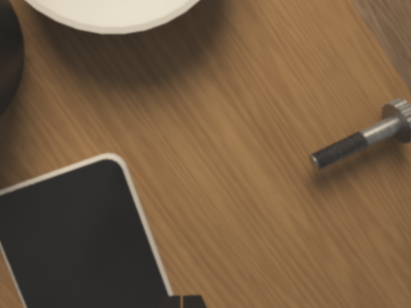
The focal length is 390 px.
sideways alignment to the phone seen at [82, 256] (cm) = left 5
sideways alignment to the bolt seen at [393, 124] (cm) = right 11
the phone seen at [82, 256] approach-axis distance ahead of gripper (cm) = 7
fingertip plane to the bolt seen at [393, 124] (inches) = 3
